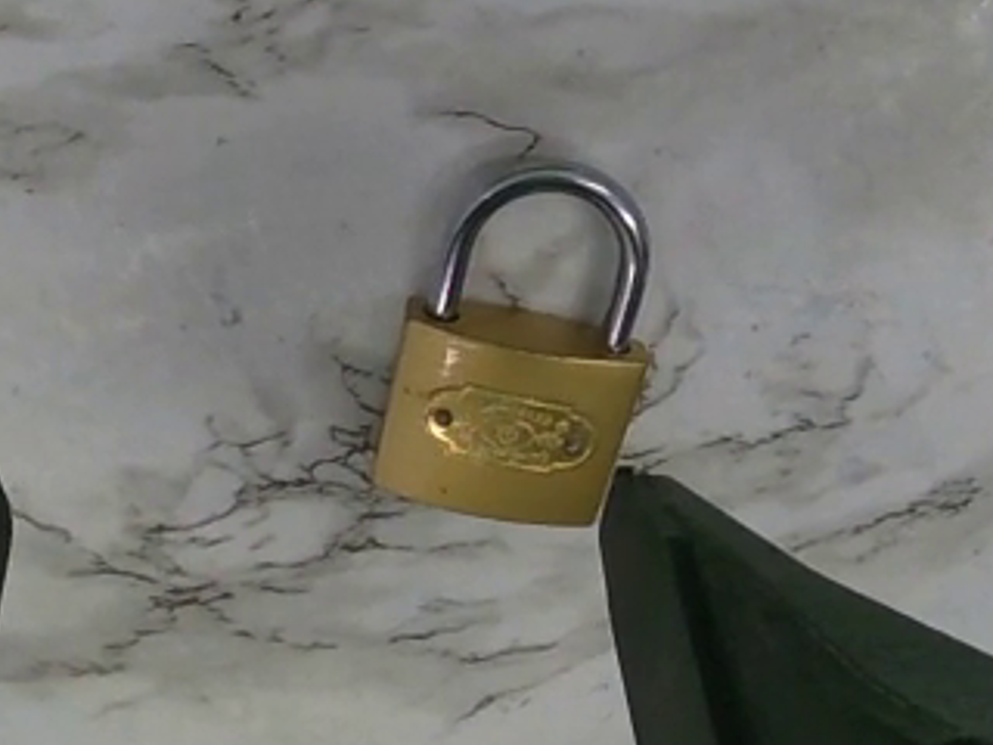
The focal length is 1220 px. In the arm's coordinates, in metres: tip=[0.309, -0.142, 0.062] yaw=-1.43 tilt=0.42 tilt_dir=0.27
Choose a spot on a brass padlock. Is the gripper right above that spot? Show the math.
Brass padlock: pixel (510, 401)
Going straight down, the gripper lands at: (332, 332)
Offset right in the picture ~ 0.028 m
Offset up in the picture ~ -0.005 m
Picture right, in the arm's axes = (cos(yaw), sin(yaw)) = (cos(-1.43), sin(-1.43)) = (0.140, -0.990)
Picture up, in the arm's axes = (-sin(yaw), cos(yaw)) = (0.990, 0.140)
Move = offset right * picture right + offset up * picture up = 0.028 * (0.140, -0.990) + (-0.005) * (0.990, 0.140) = (-0.001, -0.028) m
New position = tip + move = (0.309, -0.142) + (-0.001, -0.028) = (0.308, -0.170) m
Length of the move = sqrt((-0.001)**2 + (-0.028)**2) = 0.028 m
Lined up (within 0.02 m)? 0.028 >= 0.02, so no
